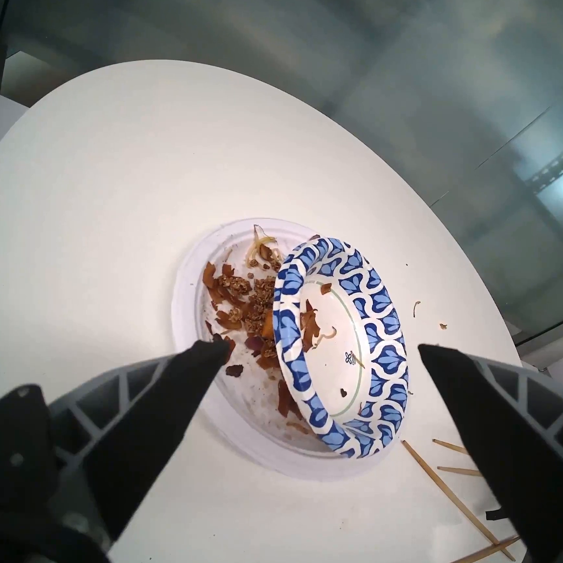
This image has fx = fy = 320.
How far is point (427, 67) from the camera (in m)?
0.760
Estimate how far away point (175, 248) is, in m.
0.274
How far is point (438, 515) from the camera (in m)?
0.285
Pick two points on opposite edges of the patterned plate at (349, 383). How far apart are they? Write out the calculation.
Physical size ≈ 17.0 cm
Edges: (319, 238), (363, 457)
Size in the image = √((363 − 319)² + (457 − 238)²) = 223 px
